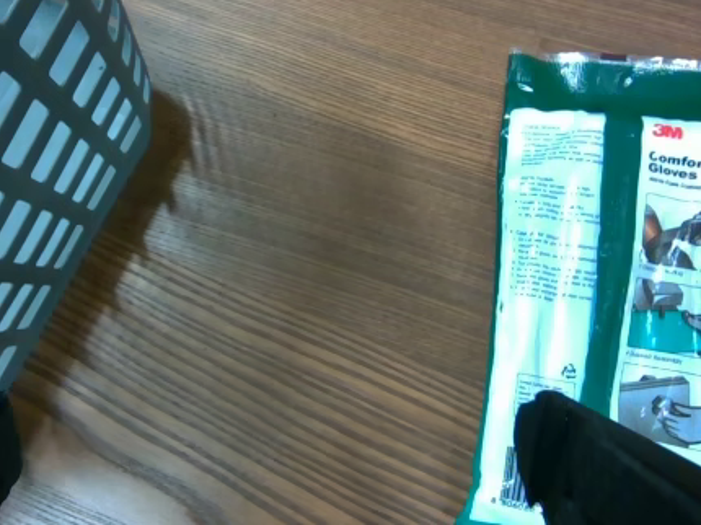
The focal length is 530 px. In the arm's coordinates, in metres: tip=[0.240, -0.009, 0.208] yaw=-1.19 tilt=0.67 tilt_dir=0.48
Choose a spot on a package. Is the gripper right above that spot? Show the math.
Package: at (626, 142)
Going straight down, the gripper lands at: (301, 369)
Offset right in the image ≈ 0.188 m
Offset up in the image ≈ 0.130 m
Image right, in the arm's axes = (cos(yaw), sin(yaw)) = (cos(-1.19), sin(-1.19)) = (0.372, -0.928)
Image up, in the arm's axes = (-sin(yaw), cos(yaw)) = (0.928, 0.372)
Move = offset right × image right + offset up × image up = 0.188 × (0.372, -0.928) + 0.130 × (0.928, 0.372) = (0.191, -0.126) m
Goal = tip + move = (0.240, -0.009) + (0.191, -0.126) = (0.431, -0.135) m
Distance to move = √(0.191² + (-0.126)²) = 0.229 m
Lined up (within 0.02 m)? 0.229 ≥ 0.02, so no
